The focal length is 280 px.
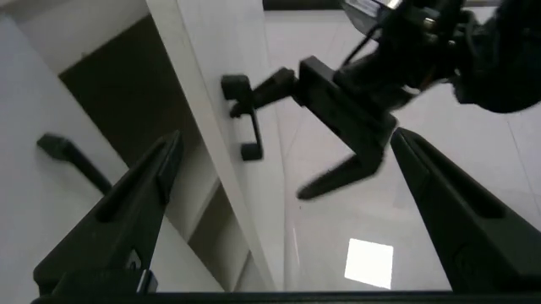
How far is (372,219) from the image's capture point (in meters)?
0.859

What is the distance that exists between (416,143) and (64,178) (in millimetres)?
278

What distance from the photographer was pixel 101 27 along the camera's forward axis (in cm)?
26.3

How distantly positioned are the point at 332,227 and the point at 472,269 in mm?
815

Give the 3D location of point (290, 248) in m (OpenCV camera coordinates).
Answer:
(0.066, 0.281, 0.833)

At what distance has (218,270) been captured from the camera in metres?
0.542

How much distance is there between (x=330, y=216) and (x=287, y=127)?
0.411 m

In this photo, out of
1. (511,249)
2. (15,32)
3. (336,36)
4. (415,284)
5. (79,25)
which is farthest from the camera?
(336,36)

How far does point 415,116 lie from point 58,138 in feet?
3.755

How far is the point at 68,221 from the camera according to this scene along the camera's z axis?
0.253 meters

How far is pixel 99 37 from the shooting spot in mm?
264

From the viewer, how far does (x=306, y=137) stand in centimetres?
108.7

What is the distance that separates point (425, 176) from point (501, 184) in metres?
1.030

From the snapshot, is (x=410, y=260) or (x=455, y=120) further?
(x=455, y=120)

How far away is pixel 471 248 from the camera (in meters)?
0.079

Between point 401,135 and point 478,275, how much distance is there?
62 mm

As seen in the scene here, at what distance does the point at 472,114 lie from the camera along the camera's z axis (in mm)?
1055

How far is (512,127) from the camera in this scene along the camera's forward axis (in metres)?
1.001

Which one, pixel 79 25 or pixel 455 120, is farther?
pixel 455 120

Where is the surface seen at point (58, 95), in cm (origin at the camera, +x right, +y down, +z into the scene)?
(-17.9, -5.1, 23.7)

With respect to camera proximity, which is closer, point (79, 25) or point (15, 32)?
point (15, 32)

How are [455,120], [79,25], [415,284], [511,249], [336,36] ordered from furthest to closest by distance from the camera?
[336,36] > [455,120] > [415,284] > [79,25] > [511,249]

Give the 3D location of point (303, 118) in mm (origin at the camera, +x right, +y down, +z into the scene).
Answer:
(147, -150, 1147)
